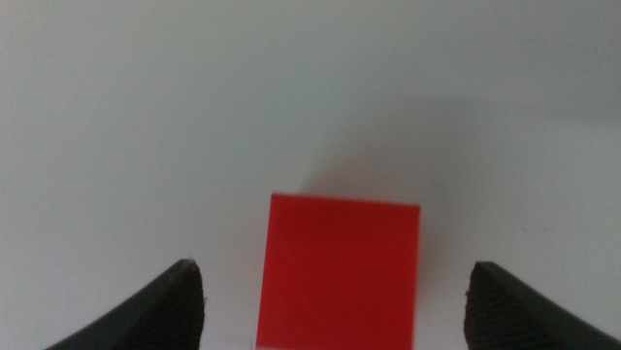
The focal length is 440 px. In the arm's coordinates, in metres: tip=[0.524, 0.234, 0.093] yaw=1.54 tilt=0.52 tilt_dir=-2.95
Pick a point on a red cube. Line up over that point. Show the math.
Red cube: pixel (340, 270)
Spot straight below the gripper: (340, 283)
Offset right in the image ~ 0.000 m
Offset up in the image ~ 0.004 m
Image right, in the arm's axes = (cos(yaw), sin(yaw)) = (cos(1.54), sin(1.54)) = (0.031, 1.000)
Image up, in the arm's axes = (-sin(yaw), cos(yaw)) = (-1.000, 0.031)
Move = offset right * image right + offset up * image up = 0.000 * (0.031, 1.000) + 0.004 * (-1.000, 0.031) = (-0.004, 0.000) m
Goal = tip + move = (0.524, 0.234) + (-0.004, 0.000) = (0.520, 0.234) m
Length of the move = sqrt((-0.004)**2 + 0.000**2) = 0.004 m
Lined up to begin with (within 0.02 m)? 0.004 < 0.02, so yes
